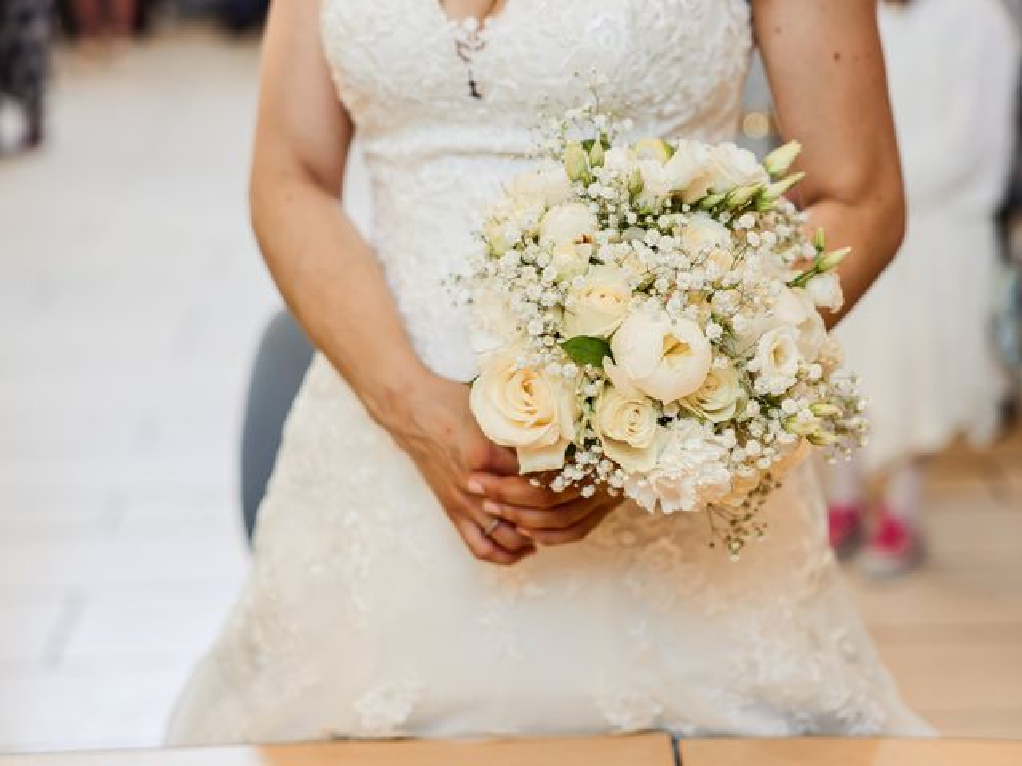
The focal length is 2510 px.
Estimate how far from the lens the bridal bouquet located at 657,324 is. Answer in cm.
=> 163.1 centimeters
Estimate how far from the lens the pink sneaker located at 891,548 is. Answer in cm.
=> 362.3 centimeters
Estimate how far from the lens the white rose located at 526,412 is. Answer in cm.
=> 168.0 centimeters
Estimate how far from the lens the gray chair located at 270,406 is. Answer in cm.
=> 248.8 centimeters
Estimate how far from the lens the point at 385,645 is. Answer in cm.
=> 199.6 centimeters
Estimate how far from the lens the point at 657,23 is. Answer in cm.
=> 189.4 centimeters
